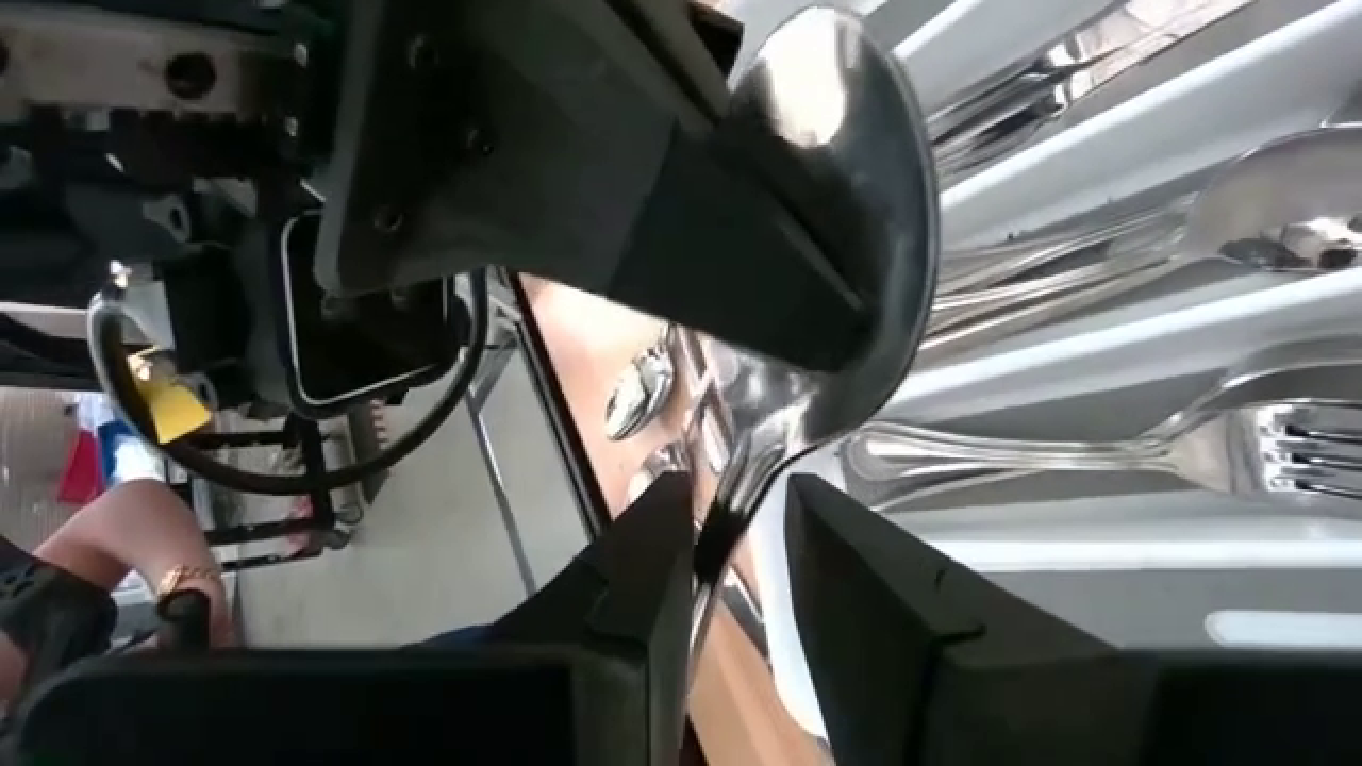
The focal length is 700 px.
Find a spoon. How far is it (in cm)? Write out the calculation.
Position in the image: (641, 392)
Endpoints: (623, 373), (669, 395)
Apparent size = √((669 − 623)² + (395 − 373)²) = 51 px
Physical size ≈ 3.1 cm
Distance from the camera = focal length × physical size ÷ apparent size = 700 × 3.1 ÷ 51 = 42.5 cm
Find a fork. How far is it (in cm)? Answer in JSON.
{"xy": [1269, 450], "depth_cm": 18.4}
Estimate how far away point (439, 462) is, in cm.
293.9
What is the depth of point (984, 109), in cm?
25.3
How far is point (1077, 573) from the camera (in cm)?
23.6
